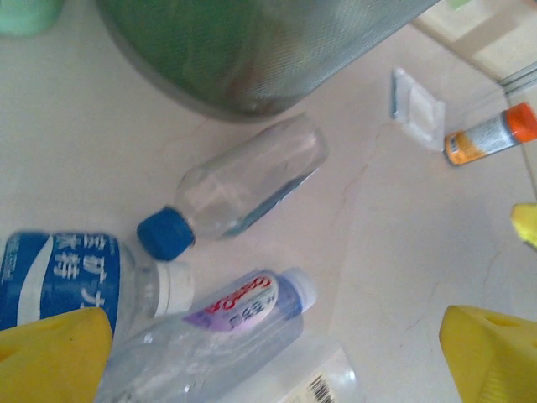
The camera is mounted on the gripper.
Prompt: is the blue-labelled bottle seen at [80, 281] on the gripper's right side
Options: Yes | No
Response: No

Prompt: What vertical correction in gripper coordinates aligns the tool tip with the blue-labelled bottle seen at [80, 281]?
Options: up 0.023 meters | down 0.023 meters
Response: down 0.023 meters

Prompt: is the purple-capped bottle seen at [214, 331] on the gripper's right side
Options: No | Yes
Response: No

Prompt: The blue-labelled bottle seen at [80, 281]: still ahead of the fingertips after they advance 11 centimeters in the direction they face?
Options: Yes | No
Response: No

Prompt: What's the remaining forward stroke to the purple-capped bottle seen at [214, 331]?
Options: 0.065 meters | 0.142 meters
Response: 0.065 meters

